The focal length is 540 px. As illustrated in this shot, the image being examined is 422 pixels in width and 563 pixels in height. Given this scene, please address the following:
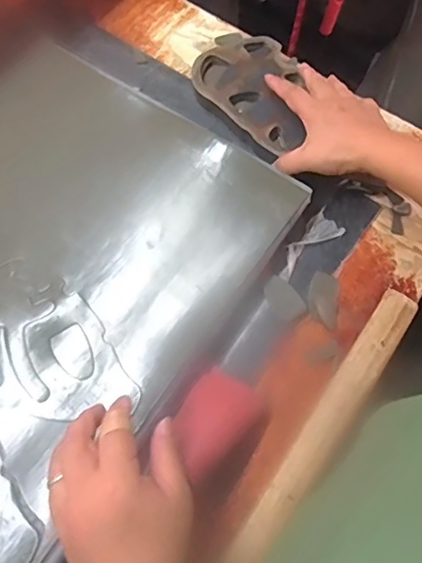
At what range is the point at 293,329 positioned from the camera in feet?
1.615

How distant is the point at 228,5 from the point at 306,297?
62.5 centimetres

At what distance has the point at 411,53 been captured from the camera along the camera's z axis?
4.415ft

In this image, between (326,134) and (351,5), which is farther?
(351,5)

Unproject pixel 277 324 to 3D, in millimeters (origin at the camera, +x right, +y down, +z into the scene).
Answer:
(62, 39, 493)

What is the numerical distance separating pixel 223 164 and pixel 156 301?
14.9 centimetres

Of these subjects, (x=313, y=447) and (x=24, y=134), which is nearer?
(x=313, y=447)

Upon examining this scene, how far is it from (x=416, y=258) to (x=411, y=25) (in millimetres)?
1098

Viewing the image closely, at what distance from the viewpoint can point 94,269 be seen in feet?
1.597

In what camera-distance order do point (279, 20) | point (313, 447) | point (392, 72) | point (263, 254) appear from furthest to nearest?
1. point (279, 20)
2. point (392, 72)
3. point (263, 254)
4. point (313, 447)

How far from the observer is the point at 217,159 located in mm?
514

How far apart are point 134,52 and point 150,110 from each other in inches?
4.68

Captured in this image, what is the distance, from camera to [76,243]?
0.497 meters

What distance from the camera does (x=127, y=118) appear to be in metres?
0.539

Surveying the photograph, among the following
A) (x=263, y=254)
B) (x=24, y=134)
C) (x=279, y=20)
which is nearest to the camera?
(x=263, y=254)

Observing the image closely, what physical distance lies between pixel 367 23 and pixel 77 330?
1.840m

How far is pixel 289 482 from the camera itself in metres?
0.439

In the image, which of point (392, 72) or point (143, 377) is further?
point (392, 72)

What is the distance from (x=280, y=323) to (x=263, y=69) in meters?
0.288

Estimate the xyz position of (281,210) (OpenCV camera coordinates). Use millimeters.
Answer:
(67, -68, 502)

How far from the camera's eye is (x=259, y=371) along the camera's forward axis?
19.04 inches

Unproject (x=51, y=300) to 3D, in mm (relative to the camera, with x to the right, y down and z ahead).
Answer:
(-137, 16, 476)

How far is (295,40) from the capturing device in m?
1.743
